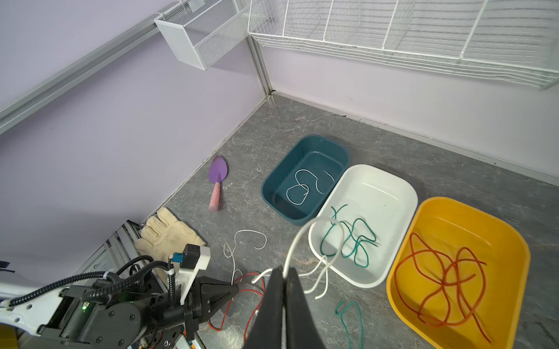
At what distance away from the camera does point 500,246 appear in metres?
0.37

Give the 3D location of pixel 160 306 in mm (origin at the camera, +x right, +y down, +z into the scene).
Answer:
(-216, 231, 347)

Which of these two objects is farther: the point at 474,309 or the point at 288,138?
the point at 288,138

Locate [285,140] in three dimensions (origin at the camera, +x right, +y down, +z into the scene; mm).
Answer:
(10, -89, 694)

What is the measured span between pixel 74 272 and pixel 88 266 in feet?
0.16

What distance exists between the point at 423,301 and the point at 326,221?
226 millimetres

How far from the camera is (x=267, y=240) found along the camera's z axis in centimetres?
51.7

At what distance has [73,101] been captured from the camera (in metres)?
0.47

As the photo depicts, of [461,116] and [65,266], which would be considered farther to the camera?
[65,266]

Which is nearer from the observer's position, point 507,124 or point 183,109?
point 507,124

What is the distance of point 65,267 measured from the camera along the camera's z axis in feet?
1.94

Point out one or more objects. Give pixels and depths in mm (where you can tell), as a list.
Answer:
- dangling white cable (296, 240)
- white bin (378, 193): 503 mm

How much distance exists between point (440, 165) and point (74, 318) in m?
0.76

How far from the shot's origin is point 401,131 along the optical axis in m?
0.60

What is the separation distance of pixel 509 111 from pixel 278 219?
0.57 meters

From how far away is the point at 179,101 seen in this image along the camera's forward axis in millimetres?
647

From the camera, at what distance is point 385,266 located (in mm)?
371

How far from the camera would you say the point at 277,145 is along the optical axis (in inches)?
27.14
